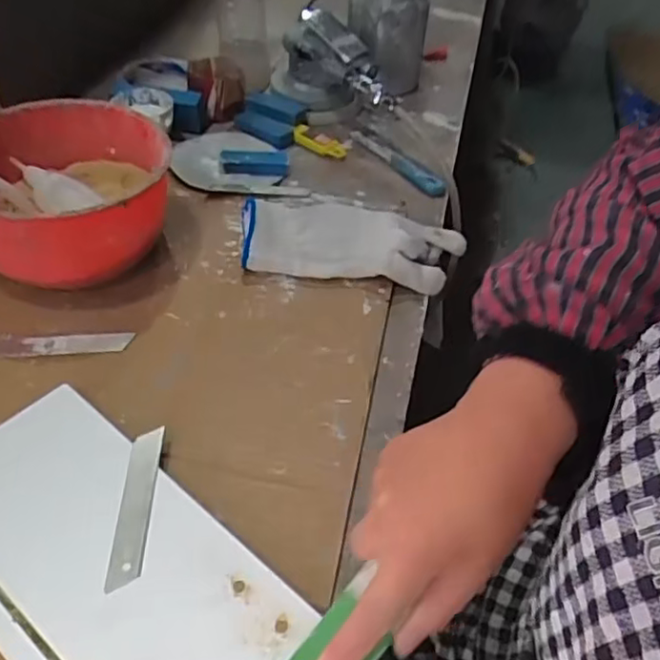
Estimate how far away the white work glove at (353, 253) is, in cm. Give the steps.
Opposite edges: (241, 222), (464, 253)
Physical span across the line of sight: about 19.6 cm
Span in the image = sqrt((464 - 241)^2 + (253 - 222)^2) = 225 px
Focal length: about 650 px
Distance = focal length * physical span / span in the image = 650 * 19.6 / 225 = 56.6 cm
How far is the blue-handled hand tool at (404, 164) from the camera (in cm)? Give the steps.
Opposite edges: (353, 130), (442, 197)
Physical span across the line of sight: about 11.8 cm
Span in the image = sqrt((442 - 353)^2 + (197 - 130)^2) = 111 px
Distance = focal length * physical span / span in the image = 650 * 11.8 / 111 = 69.1 cm
